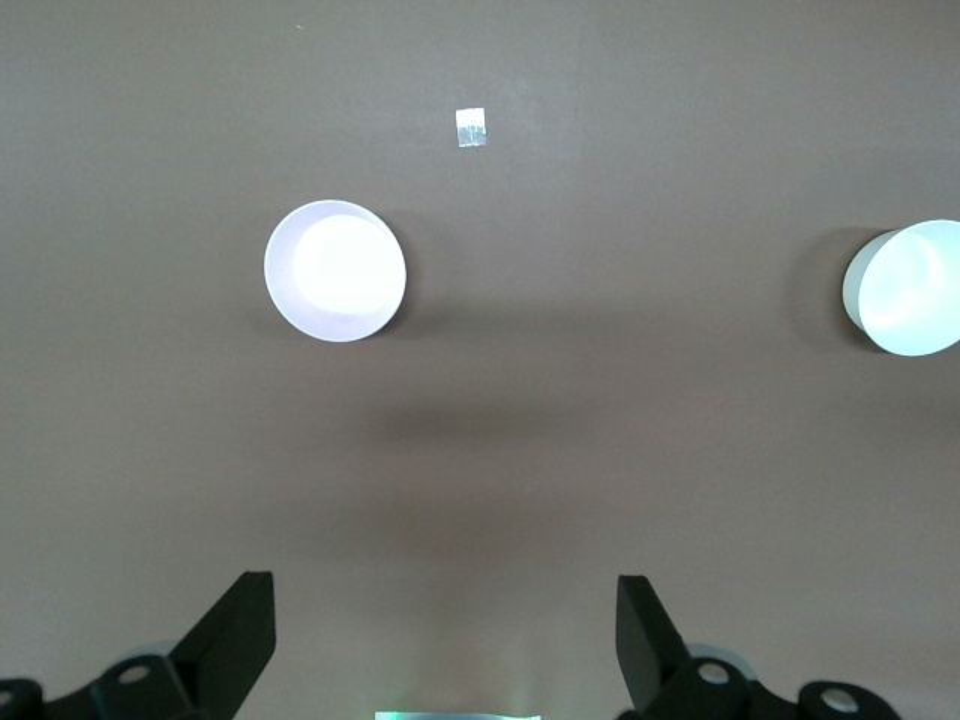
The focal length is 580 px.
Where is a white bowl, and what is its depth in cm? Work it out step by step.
Pixel: (335, 270)
Edge pixels: (264, 270), (405, 270)
Size in pixels = 405 - 264 = 141 px
True size ~ 12.4 cm
Distance = focal length * true size / size in pixels = 580 * 12.4 / 141 = 51.0 cm
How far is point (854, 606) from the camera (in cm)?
64.4
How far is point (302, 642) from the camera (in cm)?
65.6
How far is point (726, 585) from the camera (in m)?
0.634
